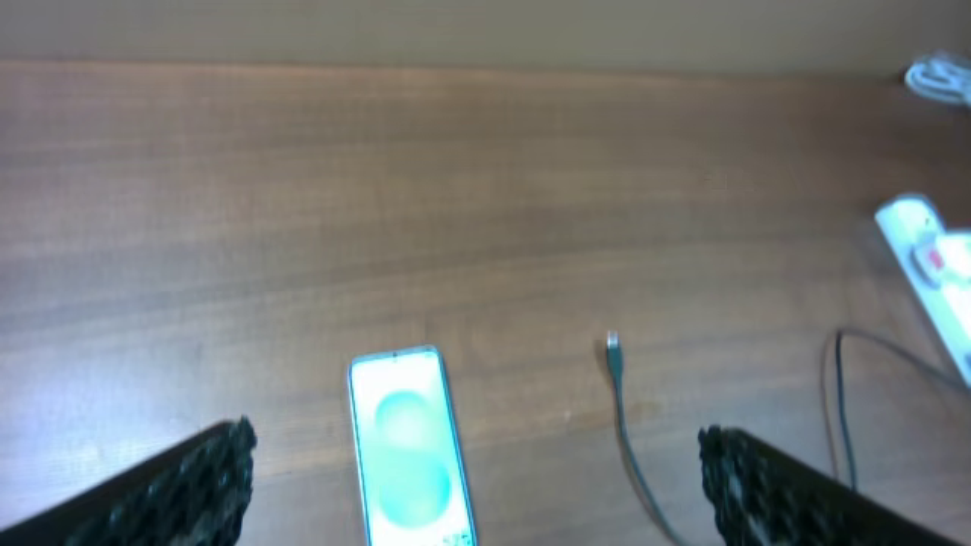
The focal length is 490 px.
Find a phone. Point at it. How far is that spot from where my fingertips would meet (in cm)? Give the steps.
Where the fingertips would meet: pixel (481, 448), depth ≈ 9.5 cm
Phone: pixel (416, 505), depth ≈ 33.2 cm
Forward = object depth - fingertip depth = 33.2 - 9.5 = 23.7 cm
Right of the fingertips ≈ -4.6 cm
Down from the fingertips ≈ 12.3 cm
Total distance = √(forward² + right² + down²) = √(23.7² + (-4.6)² + 12.3²) = 27.1 cm
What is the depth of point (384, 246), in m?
0.418
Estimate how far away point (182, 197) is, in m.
0.400
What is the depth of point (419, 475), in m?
0.341
